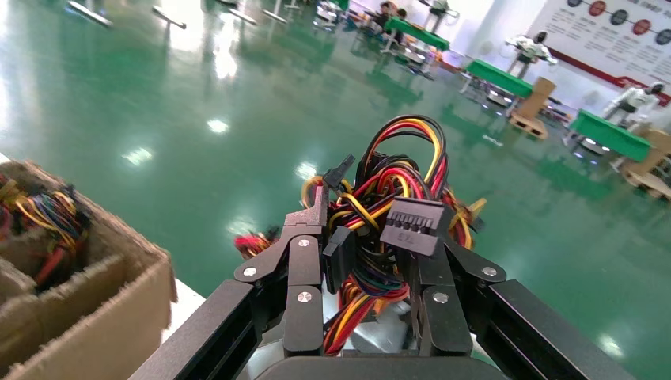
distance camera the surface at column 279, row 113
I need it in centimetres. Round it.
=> ~272 cm
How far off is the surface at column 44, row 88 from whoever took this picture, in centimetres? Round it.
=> ~202 cm
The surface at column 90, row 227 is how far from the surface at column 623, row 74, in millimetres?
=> ~7554 mm
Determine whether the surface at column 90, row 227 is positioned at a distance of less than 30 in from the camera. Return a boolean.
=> true
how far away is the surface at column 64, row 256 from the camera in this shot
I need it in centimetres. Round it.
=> ~41 cm
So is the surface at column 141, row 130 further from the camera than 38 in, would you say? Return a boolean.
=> true
